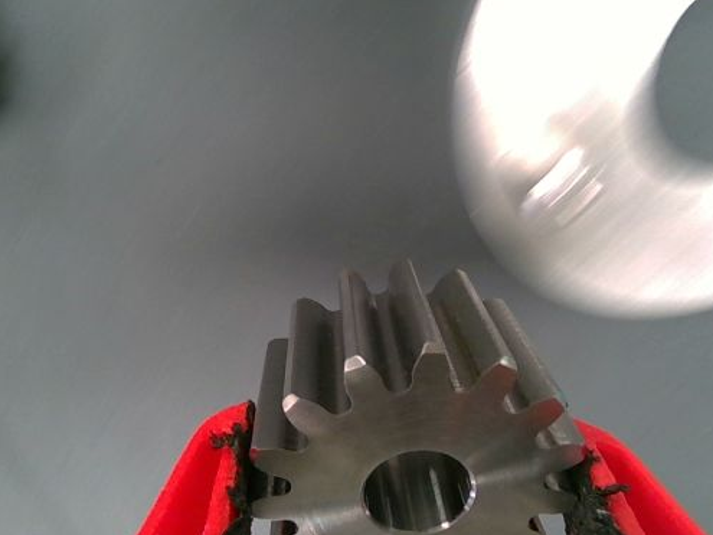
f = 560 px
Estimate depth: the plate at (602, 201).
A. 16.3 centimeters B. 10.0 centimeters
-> A. 16.3 centimeters
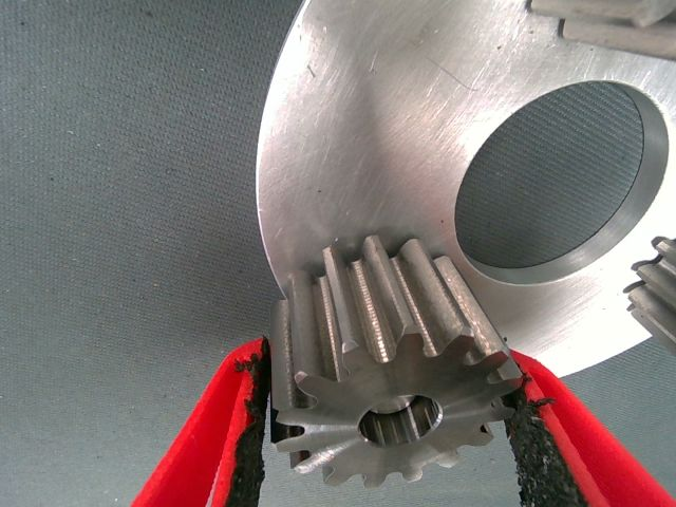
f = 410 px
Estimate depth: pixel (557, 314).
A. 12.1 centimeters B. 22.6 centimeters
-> A. 12.1 centimeters
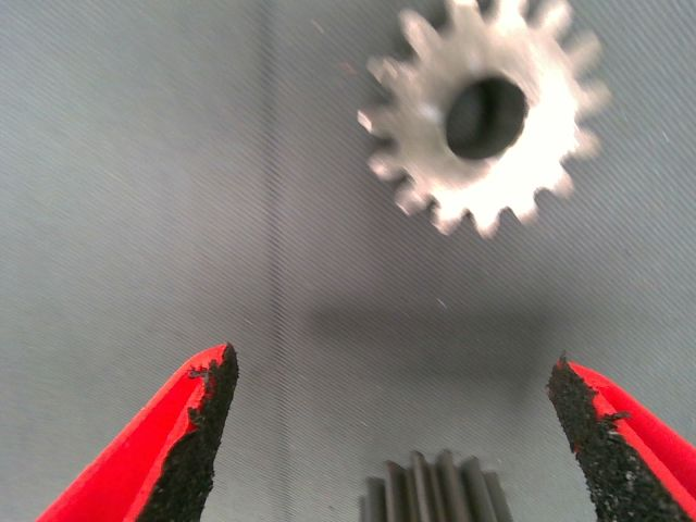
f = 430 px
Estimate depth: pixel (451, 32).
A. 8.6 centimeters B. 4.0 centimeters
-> A. 8.6 centimeters
